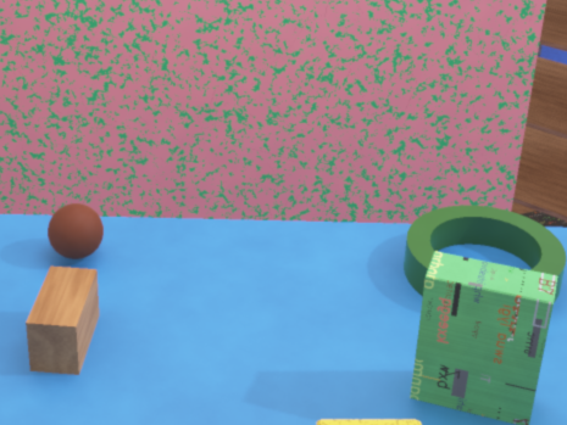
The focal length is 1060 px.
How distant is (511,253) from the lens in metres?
0.784

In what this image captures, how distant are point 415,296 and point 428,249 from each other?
0.035 m

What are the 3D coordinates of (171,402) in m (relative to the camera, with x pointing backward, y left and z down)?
(-0.629, 0.067, 0.113)

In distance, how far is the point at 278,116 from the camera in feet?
3.761

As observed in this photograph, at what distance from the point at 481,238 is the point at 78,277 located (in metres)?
0.301

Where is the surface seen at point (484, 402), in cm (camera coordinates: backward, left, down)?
(-62.8, -11.6, 11.0)

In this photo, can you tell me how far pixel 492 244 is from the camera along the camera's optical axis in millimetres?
790

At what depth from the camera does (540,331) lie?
59.2 cm

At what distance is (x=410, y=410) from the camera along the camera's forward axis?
24.98 inches

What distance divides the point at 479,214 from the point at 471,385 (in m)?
0.190

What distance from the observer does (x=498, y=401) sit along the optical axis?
0.624 metres

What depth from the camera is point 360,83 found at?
3.704 feet

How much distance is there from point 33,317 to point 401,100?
1.996 feet

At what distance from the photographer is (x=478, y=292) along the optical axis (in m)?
0.592
